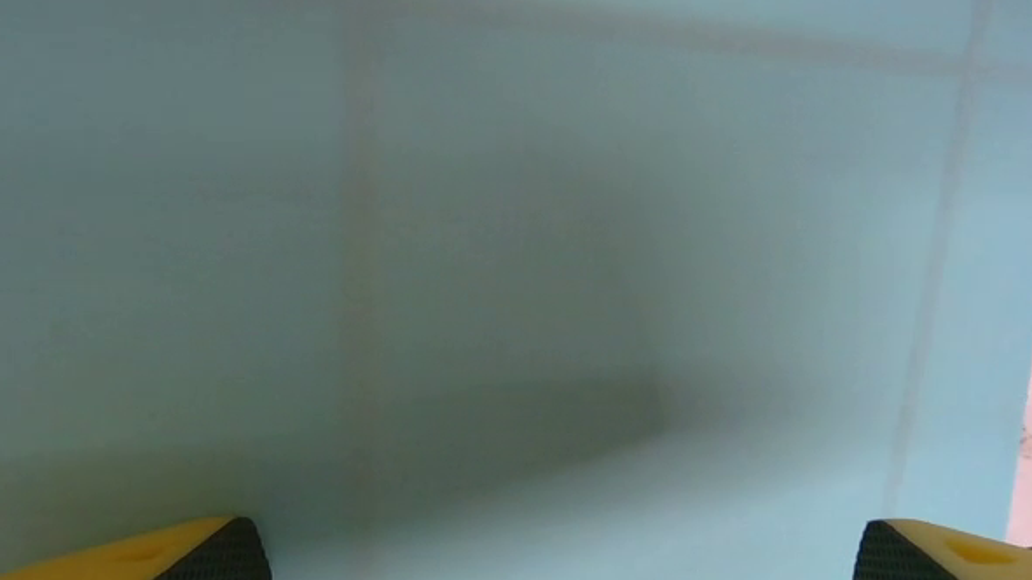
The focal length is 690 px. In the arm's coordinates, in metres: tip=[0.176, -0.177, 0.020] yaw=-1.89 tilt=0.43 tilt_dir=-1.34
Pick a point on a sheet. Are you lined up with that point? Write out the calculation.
Sheet: pixel (517, 226)
Spot straight below the gripper: (526, 500)
Error right in the picture ~ -0.001 m
Error up in the picture ~ 0.043 m
Picture right, in the arm's axes = (cos(yaw), sin(yaw)) = (cos(-1.89), sin(-1.89)) = (-0.314, -0.949)
Picture up, in the arm's axes = (-sin(yaw), cos(yaw)) = (0.949, -0.314)
Move = error right * picture right + error up * picture up = -0.001 * (-0.314, -0.949) + 0.043 * (0.949, -0.314) = (0.041, -0.013) m
Goal = tip + move = (0.176, -0.177) + (0.041, -0.013) = (0.217, -0.190) m
Length of the move = sqrt(0.041**2 + (-0.013)**2) = 0.043 m
Lined up (within 0.02 m)? 0.043 >= 0.02, so no
